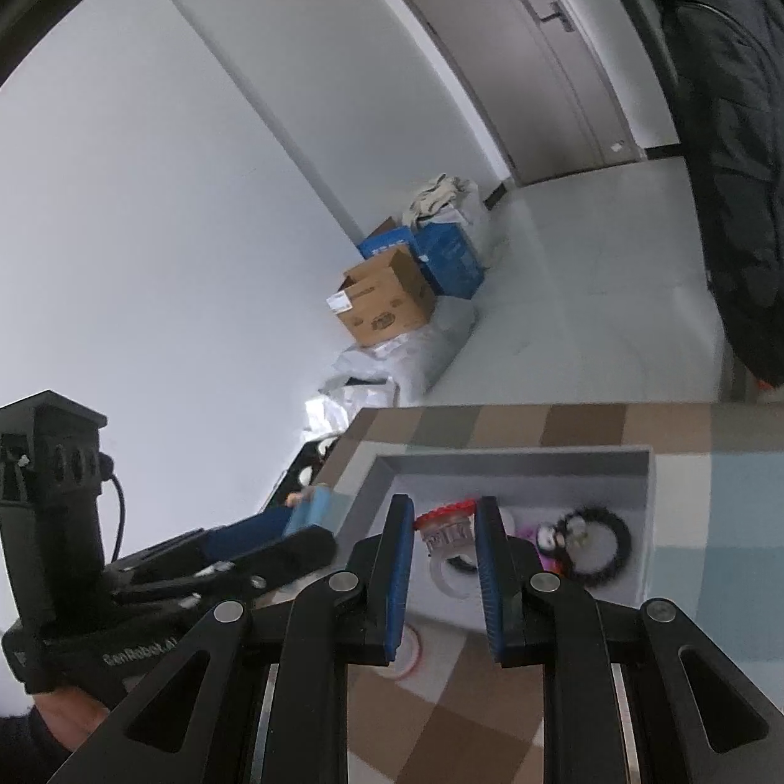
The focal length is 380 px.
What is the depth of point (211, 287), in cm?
89.3
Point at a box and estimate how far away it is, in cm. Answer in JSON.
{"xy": [384, 297], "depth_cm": 109.2}
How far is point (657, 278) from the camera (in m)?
0.960
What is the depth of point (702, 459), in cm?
19.7
